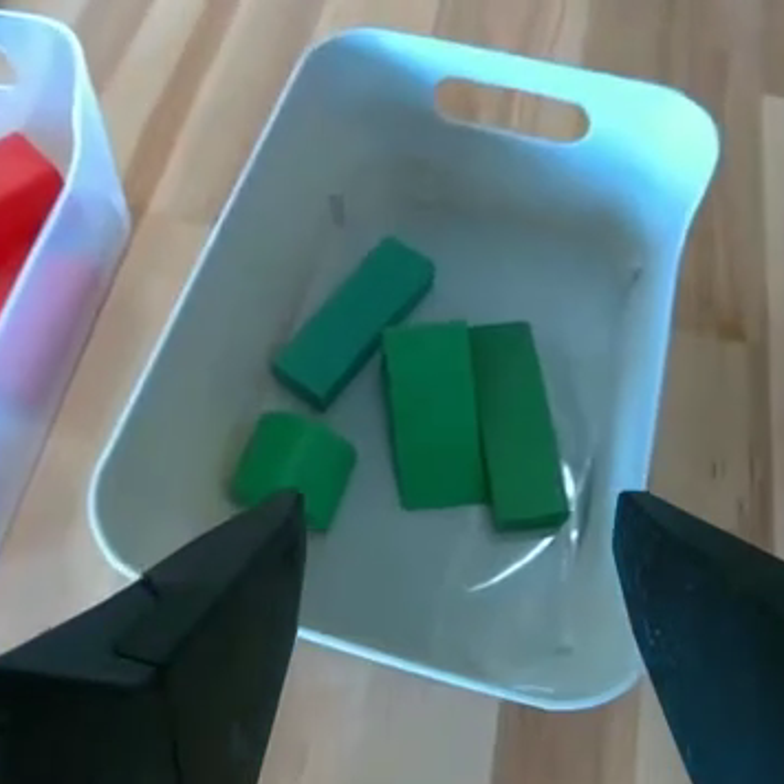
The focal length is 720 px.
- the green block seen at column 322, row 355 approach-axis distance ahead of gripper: 6 in.
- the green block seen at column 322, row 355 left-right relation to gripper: Left.
